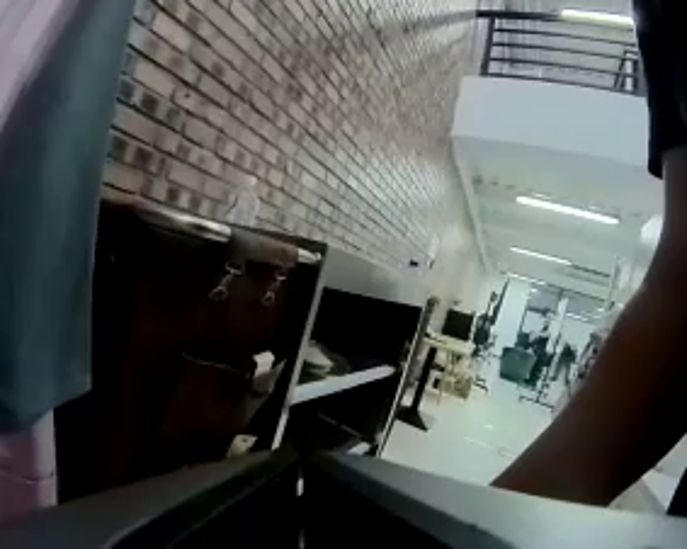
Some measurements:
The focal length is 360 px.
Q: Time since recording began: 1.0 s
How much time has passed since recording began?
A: 1.0 s
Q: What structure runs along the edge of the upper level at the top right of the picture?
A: It is a railing with horizontal bars.
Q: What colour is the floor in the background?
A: The floor is white.
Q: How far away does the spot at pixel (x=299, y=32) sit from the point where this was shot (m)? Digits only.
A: 1.11
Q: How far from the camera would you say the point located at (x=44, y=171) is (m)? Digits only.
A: 0.22
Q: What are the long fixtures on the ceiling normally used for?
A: They are used to light up the room.
